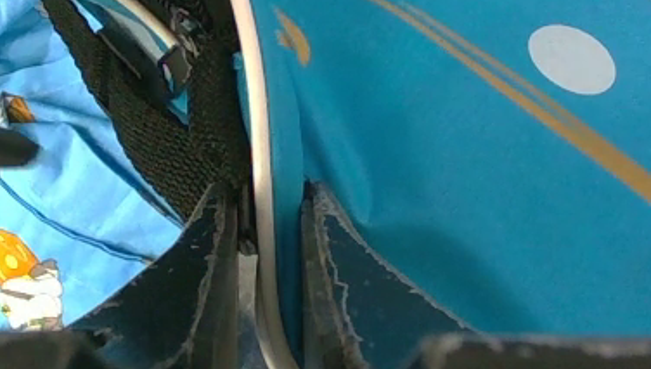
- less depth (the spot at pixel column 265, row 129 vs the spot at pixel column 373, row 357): the spot at pixel column 373, row 357
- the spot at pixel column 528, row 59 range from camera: 6.7 in
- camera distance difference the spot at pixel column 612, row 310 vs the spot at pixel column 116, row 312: 2.6 in
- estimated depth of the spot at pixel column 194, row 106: 5.3 in
